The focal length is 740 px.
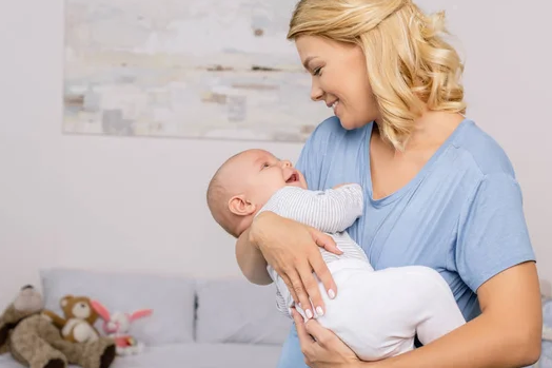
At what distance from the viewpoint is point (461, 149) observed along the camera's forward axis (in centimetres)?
126

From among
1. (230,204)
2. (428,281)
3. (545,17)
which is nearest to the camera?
(428,281)

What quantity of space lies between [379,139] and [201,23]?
2.34m

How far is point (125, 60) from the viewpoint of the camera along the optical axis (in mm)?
3656

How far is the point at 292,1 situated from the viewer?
11.9ft

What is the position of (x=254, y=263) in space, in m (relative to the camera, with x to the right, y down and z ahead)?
(-0.04, 0.16, 1.46)

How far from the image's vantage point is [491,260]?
117 centimetres

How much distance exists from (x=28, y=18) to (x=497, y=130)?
90.9 inches

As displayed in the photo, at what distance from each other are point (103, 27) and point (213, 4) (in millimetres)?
550

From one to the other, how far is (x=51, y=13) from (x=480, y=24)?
206 cm

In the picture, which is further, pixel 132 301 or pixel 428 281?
pixel 132 301

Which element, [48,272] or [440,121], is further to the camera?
[48,272]

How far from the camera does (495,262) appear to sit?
1.17 m

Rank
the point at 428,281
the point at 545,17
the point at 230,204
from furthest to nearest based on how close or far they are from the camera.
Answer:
the point at 545,17, the point at 230,204, the point at 428,281

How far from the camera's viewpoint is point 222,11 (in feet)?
11.9

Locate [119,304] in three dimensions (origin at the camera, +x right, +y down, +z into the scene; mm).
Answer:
(-724, 556, 3424)

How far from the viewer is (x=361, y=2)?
51.2 inches

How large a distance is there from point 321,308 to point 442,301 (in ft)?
0.66

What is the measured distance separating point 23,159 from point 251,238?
2580 mm

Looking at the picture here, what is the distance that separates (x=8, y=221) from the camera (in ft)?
11.9

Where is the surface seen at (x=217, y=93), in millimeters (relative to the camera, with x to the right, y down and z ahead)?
(-288, -447, 3652)

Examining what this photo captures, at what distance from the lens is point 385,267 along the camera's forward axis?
4.29 feet

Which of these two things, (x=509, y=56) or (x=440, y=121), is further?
(x=509, y=56)
